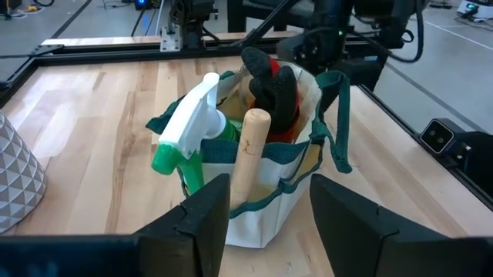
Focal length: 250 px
How far does the wooden tool handle sit to either side of the jaws?
-> left: 0.9 cm
Give the depth of the wooden tool handle relative to the camera.
1. 5.2 cm
2. 18.1 cm
3. 9.7 cm
-> 2
